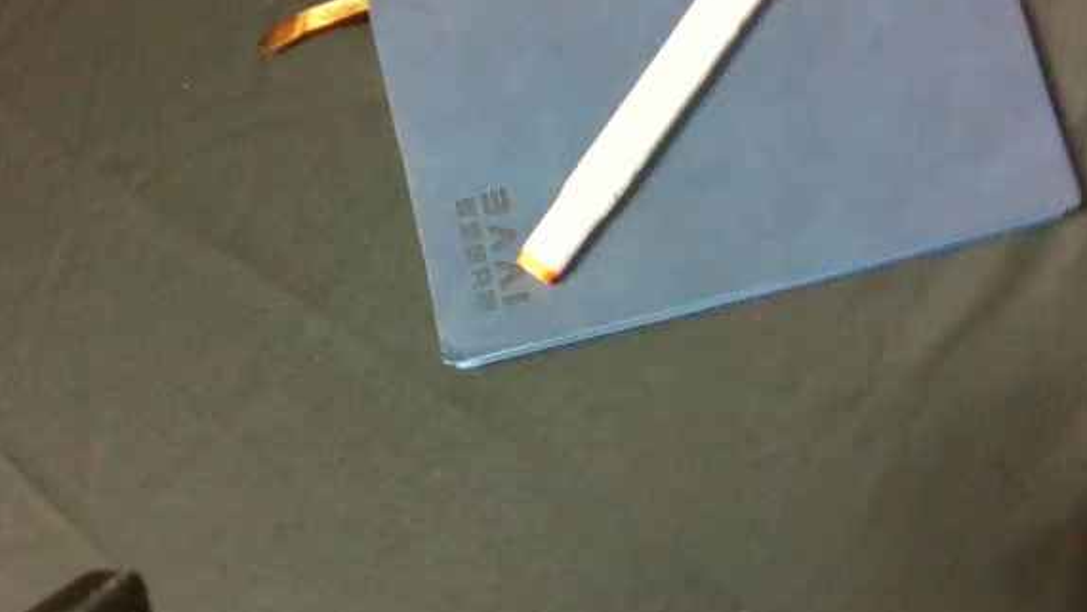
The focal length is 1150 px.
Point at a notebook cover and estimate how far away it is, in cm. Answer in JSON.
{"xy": [876, 122], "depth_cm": 38.7}
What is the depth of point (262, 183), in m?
0.42
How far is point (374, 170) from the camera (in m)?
0.42
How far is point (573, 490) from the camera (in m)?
0.39
